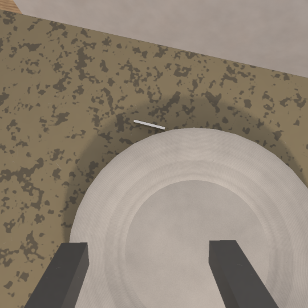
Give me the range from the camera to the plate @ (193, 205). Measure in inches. around 9.5 inches
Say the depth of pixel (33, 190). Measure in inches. around 9.6 inches
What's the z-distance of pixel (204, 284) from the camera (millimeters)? around 228 millimeters
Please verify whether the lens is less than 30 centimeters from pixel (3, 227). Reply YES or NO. YES
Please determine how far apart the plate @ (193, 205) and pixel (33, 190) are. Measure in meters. around 0.165 meters
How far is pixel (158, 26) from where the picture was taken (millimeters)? around 679 millimeters
